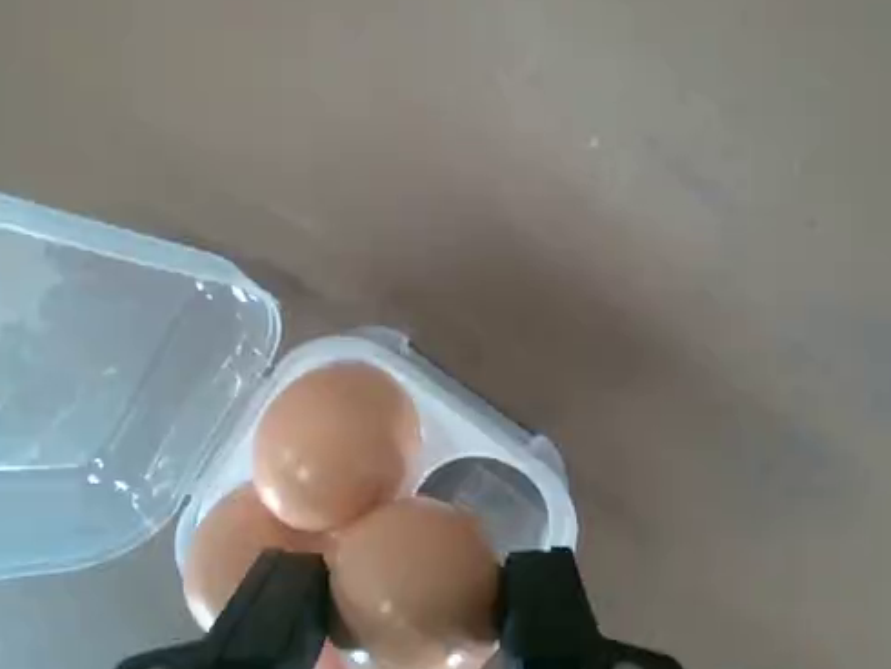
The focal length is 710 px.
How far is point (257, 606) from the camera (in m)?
0.117
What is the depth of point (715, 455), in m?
0.227
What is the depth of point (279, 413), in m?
0.188
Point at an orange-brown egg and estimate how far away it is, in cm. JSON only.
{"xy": [413, 566], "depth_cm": 12.7}
